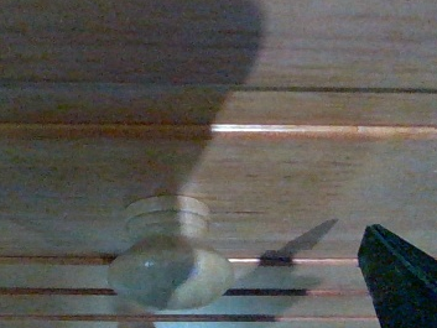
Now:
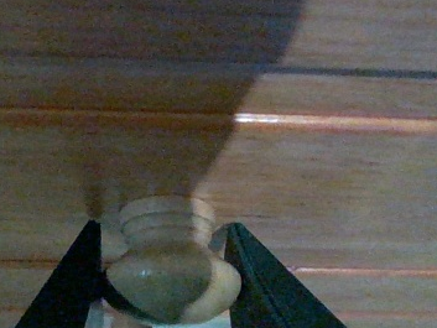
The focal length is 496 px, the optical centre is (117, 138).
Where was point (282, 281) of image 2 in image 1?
on the gripper
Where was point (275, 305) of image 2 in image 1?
on the gripper
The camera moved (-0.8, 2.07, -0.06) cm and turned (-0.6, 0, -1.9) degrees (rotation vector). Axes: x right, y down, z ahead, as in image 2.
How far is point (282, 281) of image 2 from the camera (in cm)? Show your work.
In image 1: it moves with the camera, so can't triangulate
Depth ≈ 7.9 cm
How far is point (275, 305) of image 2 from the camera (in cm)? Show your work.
In image 1: it moves with the camera, so can't triangulate
Depth ≈ 7.5 cm
